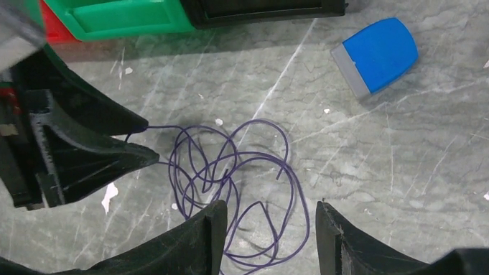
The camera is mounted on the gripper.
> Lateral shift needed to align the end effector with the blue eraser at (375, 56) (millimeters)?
Roughly 70 millimeters right for the blue eraser at (375, 56).
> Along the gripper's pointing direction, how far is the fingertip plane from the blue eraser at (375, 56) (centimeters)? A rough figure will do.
12 centimeters in the pointing direction.
